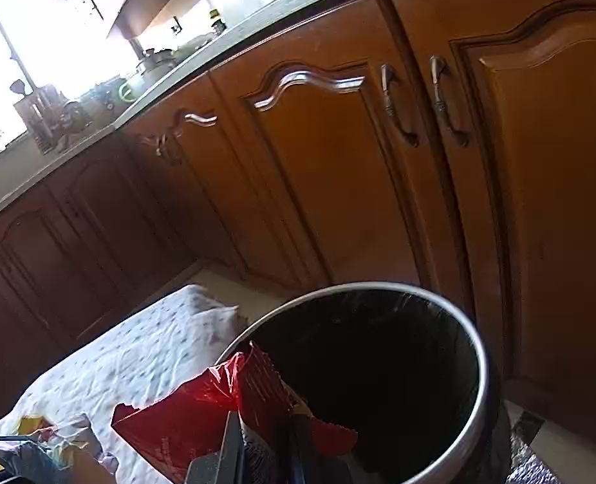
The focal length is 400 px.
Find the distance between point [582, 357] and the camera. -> 43.9 centimetres
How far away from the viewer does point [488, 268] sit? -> 52.0 centimetres
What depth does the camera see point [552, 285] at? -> 44.0 centimetres
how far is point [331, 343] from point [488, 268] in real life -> 30.8 centimetres
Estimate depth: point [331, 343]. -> 33.8 centimetres
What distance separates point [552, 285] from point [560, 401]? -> 23.1 centimetres
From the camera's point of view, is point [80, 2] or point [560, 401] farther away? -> Point [80, 2]
